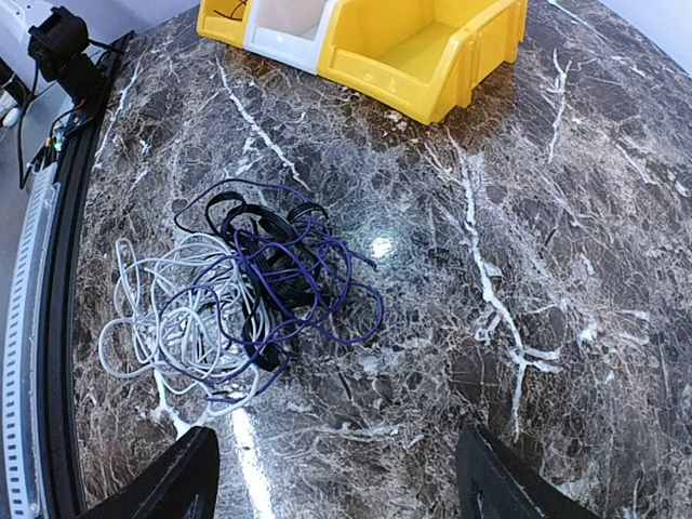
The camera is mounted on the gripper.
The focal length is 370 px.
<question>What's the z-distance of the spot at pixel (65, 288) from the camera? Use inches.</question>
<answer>12 in.</answer>
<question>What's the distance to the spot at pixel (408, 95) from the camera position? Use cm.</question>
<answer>25 cm.</answer>
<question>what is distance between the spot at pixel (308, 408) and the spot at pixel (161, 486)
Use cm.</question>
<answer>15 cm.</answer>
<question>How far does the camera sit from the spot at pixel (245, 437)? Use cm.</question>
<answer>21 cm.</answer>
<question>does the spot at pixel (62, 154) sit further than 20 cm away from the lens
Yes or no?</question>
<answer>Yes.</answer>
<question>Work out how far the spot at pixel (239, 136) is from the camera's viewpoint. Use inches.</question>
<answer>13 in.</answer>
